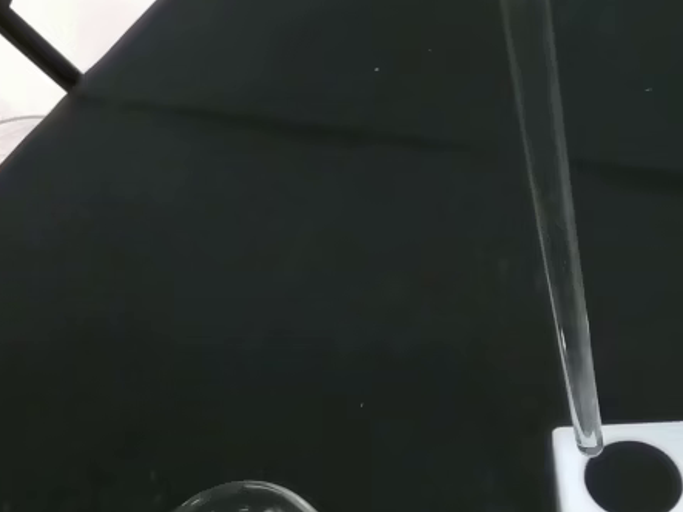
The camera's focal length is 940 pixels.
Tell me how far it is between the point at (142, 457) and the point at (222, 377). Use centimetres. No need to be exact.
Around 6 cm.
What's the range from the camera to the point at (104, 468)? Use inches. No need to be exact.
18 in.
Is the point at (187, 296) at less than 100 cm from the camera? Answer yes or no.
Yes
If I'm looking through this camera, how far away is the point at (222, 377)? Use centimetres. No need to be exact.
Around 49 cm.
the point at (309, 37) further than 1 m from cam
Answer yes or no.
No
